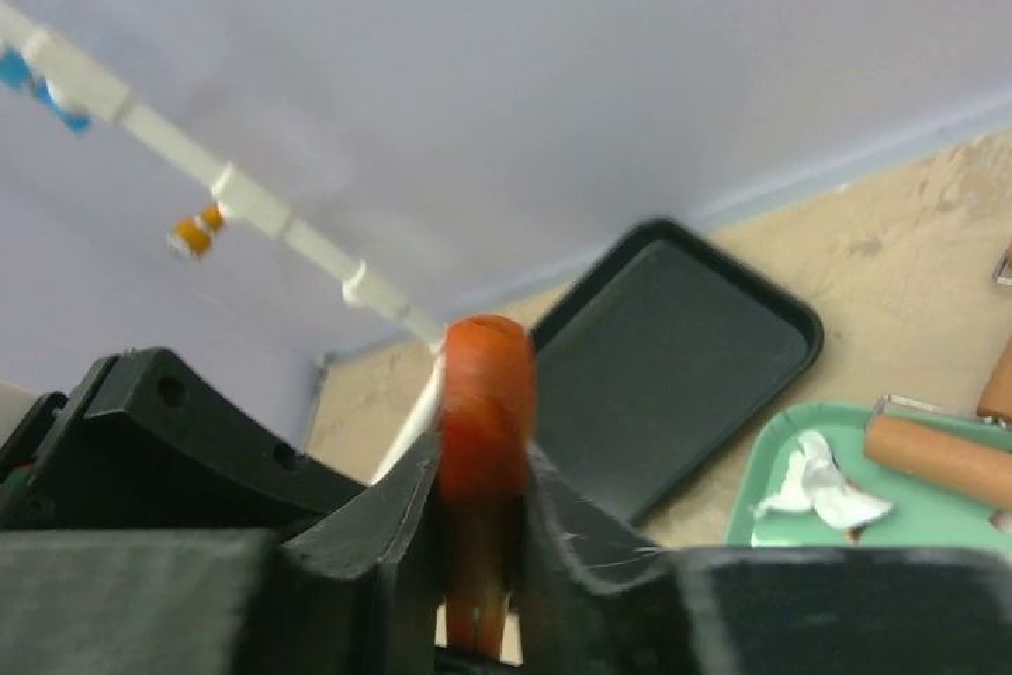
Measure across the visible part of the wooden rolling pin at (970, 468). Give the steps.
Physical size ≈ 2.9 cm
Edges: (962, 494), (978, 445)
Size in pixels = √((978 − 962)² + (494 − 445)²) = 52 px
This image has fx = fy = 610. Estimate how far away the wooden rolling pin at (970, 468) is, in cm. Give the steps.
Distance = focal length × physical size / size in pixels = 610 × 2.9 / 52 = 34.0 cm
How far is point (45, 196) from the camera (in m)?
0.711
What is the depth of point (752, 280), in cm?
49.6
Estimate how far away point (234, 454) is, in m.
0.144
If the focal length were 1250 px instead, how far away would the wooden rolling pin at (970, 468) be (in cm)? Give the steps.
Distance = focal length × physical size / size in pixels = 1250 × 2.9 / 52 = 69.7 cm
